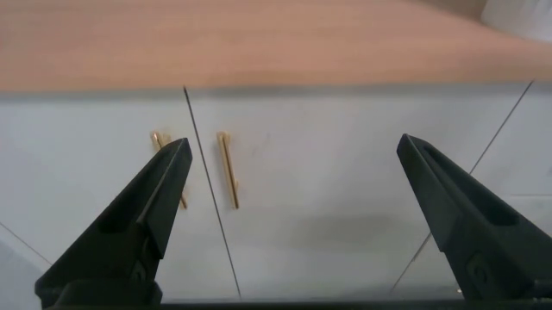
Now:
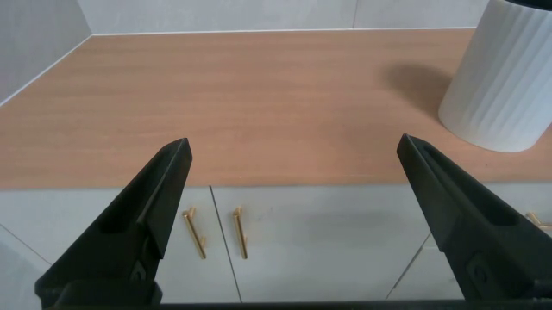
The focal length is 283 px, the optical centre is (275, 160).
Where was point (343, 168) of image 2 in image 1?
[364, 60]
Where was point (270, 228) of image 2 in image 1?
[267, 167]
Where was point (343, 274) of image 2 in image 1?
[357, 241]
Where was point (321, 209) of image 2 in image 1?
[333, 132]
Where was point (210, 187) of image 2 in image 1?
[186, 93]
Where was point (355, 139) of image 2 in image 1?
[377, 39]
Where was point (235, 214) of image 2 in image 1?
[222, 139]
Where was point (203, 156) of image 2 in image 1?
[176, 52]
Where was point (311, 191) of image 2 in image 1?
[321, 98]
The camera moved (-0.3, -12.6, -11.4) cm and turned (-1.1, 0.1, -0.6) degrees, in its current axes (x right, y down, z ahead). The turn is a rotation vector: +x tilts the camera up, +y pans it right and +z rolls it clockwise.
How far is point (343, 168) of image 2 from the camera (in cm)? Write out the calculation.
Match in image 1: (364, 60)
Lens distortion: small
Corrected for the turn = (364, 60) rotated by (1.1, -0.1, 0.6) degrees = (365, 55)
Disparity in y = 55 - 168 = -113 px
Pixels from centre = 55 - 160 = -105 px
Depth = (focal length · move down - pixels from centre · move ahead) / disparity = (283 · (-12.6) - (-105) · (-11.4)) / (-113) = (-3565.8 - 1197) / (-113) = -4762.8 / (-113) = 42.1 cm
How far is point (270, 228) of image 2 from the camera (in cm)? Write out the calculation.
Match in image 1: (267, 167)
Lens distortion: small
Corrected for the turn = (267, 167) rotated by (1.1, -0.1, 0.6) degrees = (266, 161)
Disparity in y = 161 - 228 = -67 px
Pixels from centre = 161 - 160 = 1 px
Depth = (focal length · move down - pixels from centre · move ahead) / disparity = (283 · (-12.6) - 1 · (-11.4)) / (-67) = (-3565.8 - (-11.4)) / (-67) = -3554.4 / (-67) = 53.1 cm
